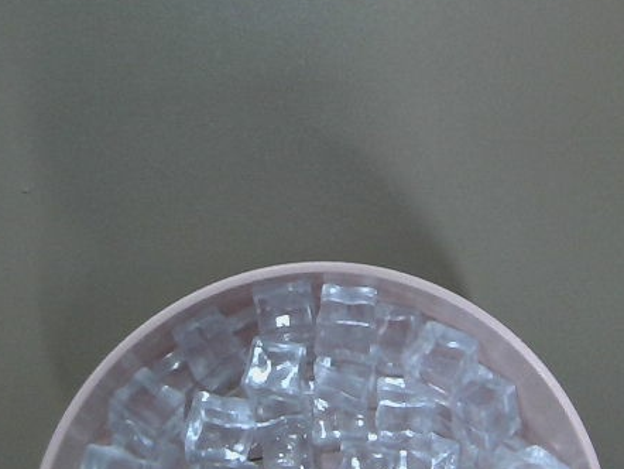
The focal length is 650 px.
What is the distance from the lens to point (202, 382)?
260 millimetres

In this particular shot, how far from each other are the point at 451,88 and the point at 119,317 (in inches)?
7.80

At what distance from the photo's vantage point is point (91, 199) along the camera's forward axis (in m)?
0.315

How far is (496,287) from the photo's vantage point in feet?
1.075

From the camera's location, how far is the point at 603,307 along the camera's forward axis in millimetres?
330

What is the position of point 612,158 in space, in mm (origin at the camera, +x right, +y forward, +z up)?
(150, 328, 38)

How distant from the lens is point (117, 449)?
9.95 inches

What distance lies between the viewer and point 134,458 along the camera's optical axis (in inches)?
10.08

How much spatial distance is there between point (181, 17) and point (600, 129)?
21.6cm

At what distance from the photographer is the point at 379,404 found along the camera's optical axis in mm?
272

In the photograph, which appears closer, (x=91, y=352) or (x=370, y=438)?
(x=370, y=438)

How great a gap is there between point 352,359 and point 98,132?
16.5 cm

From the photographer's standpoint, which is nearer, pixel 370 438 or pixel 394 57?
pixel 370 438

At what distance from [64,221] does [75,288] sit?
0.109 ft

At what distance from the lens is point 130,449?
255 millimetres

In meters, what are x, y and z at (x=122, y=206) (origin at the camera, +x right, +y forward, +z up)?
(-0.093, 0.316, 0.013)

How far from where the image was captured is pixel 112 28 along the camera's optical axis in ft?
1.027

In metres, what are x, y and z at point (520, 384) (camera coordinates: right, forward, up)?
(0.079, 0.254, -0.057)

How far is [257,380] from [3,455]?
0.146 meters

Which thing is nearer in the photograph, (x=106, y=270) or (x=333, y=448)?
(x=333, y=448)
